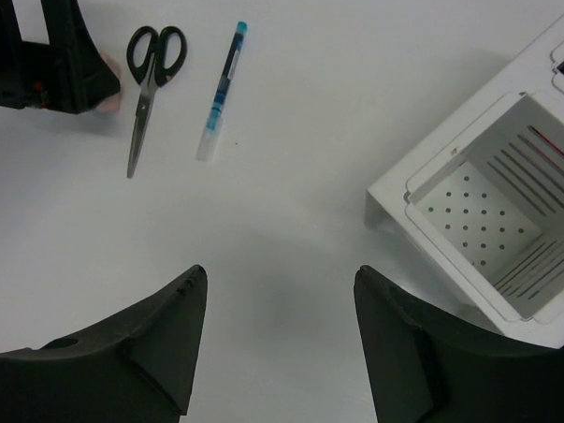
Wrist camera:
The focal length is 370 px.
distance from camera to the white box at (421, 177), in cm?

17.4 cm

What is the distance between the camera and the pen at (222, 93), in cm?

34.5 cm

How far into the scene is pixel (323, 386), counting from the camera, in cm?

28.7 cm

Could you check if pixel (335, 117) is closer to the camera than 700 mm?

Yes

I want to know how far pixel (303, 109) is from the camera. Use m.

0.332 m

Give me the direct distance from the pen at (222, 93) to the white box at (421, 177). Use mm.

230 mm

